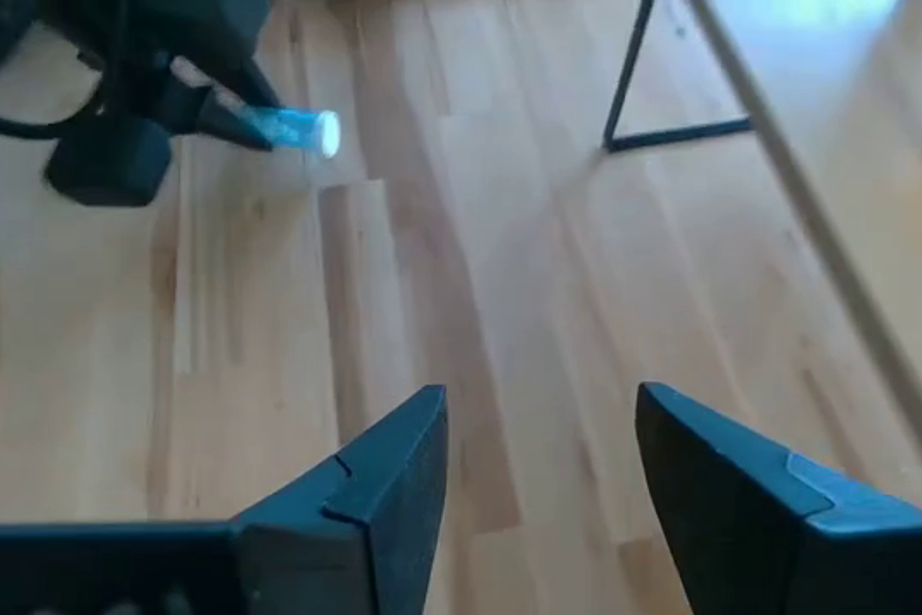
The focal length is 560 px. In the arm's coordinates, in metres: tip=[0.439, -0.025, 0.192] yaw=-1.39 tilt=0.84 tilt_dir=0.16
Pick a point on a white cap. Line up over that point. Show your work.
White cap: at (325, 131)
Going straight down, the gripper lands at: (510, 524)
Gap right in the picture ~ -0.121 m
Gap up in the picture ~ 0.239 m
Picture right, in the arm's axes = (cos(yaw), sin(yaw)) = (cos(-1.39), sin(-1.39)) = (0.180, -0.984)
Picture up, in the arm's axes = (-sin(yaw), cos(yaw)) = (0.984, 0.180)
Move = gap right * picture right + gap up * picture up = -0.121 * (0.180, -0.984) + 0.239 * (0.984, 0.180) = (0.213, 0.162) m
Target = tip + move = (0.439, -0.025) + (0.213, 0.162) = (0.652, 0.137) m
Length of the move = sqrt(0.213**2 + 0.162**2) = 0.268 m
Already lined up (within 0.02 m)? 0.268 >= 0.02, so no
